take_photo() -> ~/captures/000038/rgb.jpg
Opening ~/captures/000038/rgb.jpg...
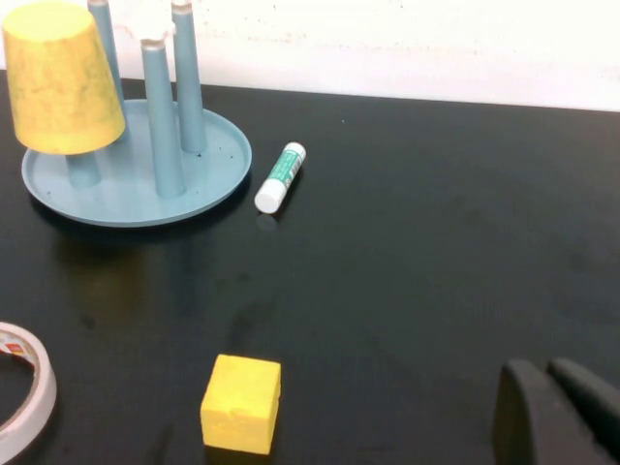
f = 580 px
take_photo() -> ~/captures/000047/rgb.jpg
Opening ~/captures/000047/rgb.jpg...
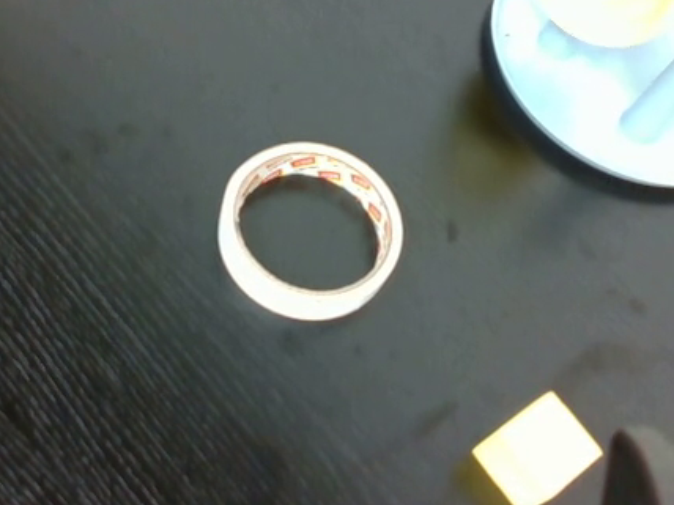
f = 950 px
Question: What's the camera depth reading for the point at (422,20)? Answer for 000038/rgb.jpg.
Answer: That's 0.641 m.

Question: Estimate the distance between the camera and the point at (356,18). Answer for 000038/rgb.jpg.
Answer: 0.643 m from the camera.

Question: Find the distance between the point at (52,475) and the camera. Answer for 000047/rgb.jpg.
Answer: The camera is 0.405 m from the point at (52,475).

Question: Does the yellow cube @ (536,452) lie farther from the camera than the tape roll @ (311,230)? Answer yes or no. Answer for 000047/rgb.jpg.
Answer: no

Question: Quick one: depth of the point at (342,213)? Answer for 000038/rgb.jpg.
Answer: It's about 0.489 m away.

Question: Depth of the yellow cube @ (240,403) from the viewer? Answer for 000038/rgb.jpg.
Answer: 0.297 m from the camera.

